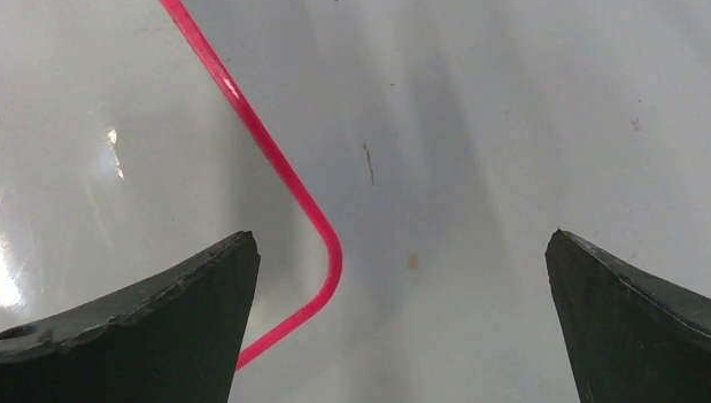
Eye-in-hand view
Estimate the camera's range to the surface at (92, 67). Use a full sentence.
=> From the viewpoint of this photo, the surface at (92, 67) is 16.7 cm away.
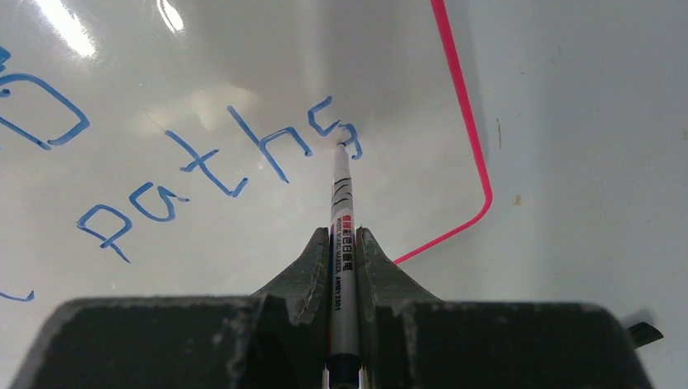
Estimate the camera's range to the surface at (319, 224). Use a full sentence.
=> From the viewpoint of this photo, the surface at (319, 224) is 23.3 cm away.
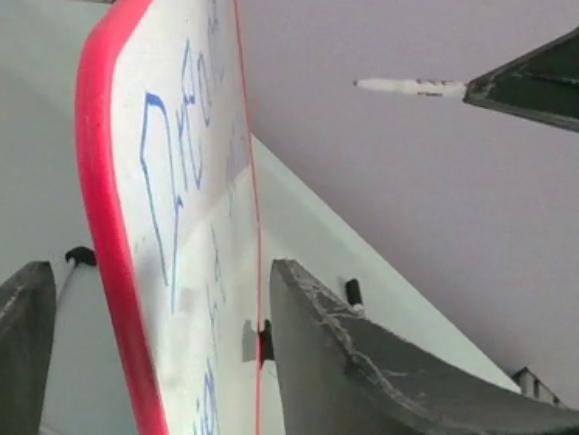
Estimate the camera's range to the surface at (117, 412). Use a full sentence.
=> From the viewpoint of this photo, the surface at (117, 412) is 38.4 cm away.
